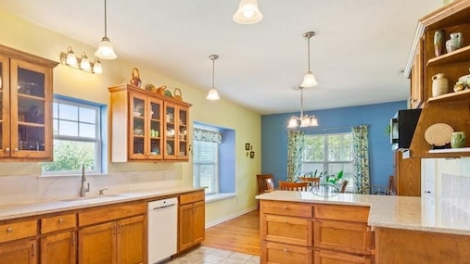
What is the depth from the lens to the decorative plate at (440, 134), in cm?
190.1
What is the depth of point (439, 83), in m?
1.82
